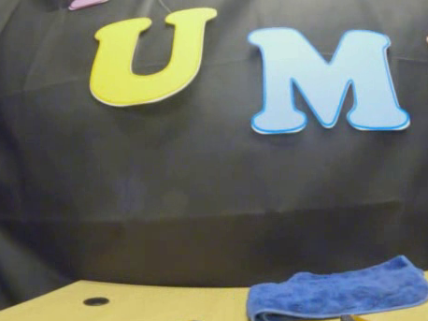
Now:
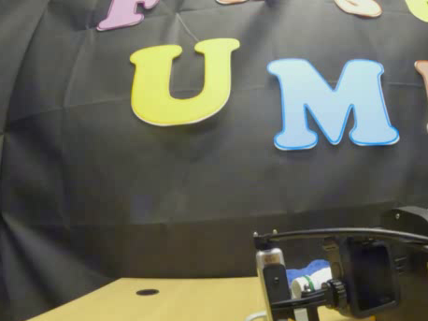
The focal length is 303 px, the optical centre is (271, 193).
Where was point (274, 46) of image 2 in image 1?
[258, 16]
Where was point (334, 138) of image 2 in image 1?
[327, 121]
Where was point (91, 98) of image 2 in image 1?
[51, 80]
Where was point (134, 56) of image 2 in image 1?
[99, 32]
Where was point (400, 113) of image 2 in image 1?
[410, 93]
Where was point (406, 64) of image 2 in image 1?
[416, 38]
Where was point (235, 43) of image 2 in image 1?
[211, 12]
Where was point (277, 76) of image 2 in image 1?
[258, 47]
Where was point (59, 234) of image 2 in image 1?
[16, 230]
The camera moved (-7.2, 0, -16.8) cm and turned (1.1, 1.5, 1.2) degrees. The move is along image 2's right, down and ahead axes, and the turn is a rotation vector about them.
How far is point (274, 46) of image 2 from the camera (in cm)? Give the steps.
Same point in image 1: (258, 16)
Lens distortion: too large to triangulate
Depth by eye ≈ 86.7 cm
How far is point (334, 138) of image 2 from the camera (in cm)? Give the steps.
Same point in image 1: (327, 121)
Lens distortion: too large to triangulate
Depth by eye ≈ 84.3 cm
